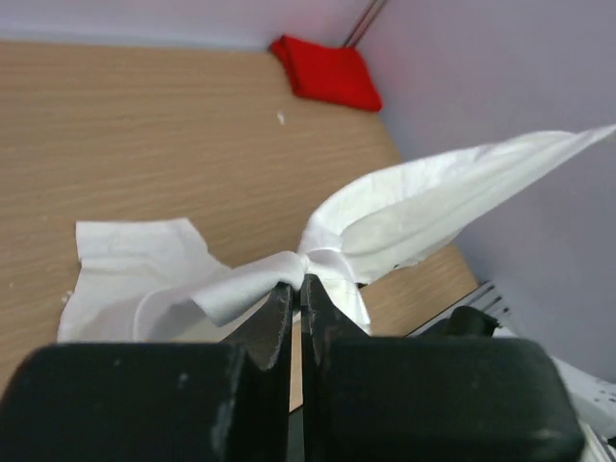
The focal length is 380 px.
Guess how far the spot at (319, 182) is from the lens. about 73.8 cm
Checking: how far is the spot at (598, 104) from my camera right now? about 64.6 cm
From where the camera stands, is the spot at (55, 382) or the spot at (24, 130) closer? the spot at (55, 382)
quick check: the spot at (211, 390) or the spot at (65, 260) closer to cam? the spot at (211, 390)
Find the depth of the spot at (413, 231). about 22.5 cm
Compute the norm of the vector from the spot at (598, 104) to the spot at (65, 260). about 86.7 cm
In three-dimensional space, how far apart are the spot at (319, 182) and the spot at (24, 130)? about 47.1 cm
